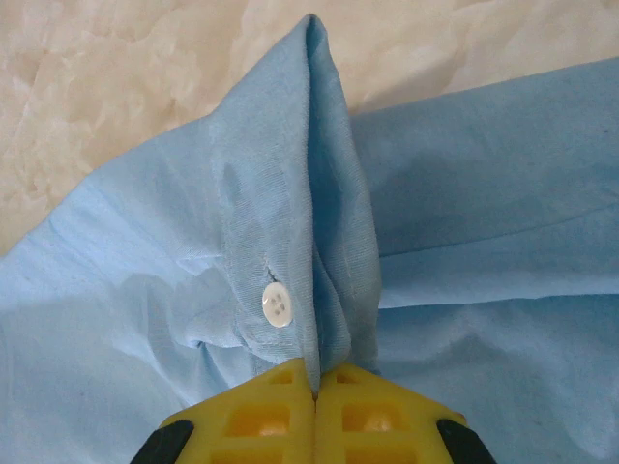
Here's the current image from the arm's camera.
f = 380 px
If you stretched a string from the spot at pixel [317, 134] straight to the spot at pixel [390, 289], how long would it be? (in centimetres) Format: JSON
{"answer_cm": 7.2}
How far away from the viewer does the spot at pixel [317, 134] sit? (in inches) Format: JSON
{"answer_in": 3.6}
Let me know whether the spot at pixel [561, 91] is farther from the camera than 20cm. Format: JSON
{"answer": false}
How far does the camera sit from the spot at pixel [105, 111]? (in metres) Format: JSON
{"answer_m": 0.239}
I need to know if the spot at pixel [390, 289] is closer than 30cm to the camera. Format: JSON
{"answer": true}
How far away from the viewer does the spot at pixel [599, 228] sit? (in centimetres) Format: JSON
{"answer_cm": 11.6}
